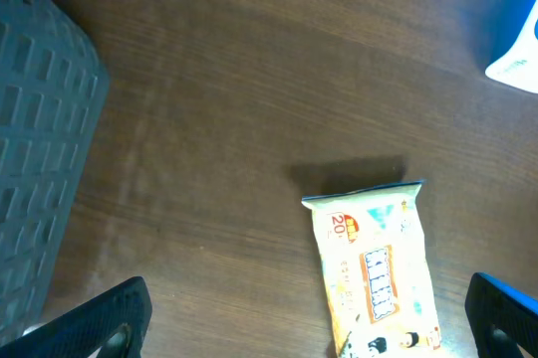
> Tell me whether the dark grid-walled bin @ (49,78) is above or below the gripper axis in the wrist view, and how far. Measure in millimetres.
up: 35
> How far left or right of the fingertips is the dark grid-walled bin @ (49,78) (millimetres)?
left: 196
> Please find the distance between the packet @ (366,223) and the gripper's fingertips. Measure in millimetres.
259
> How far ahead of the fingertips, along the gripper's axis, is the dark grid-walled bin @ (49,78) (millimetres)?
179
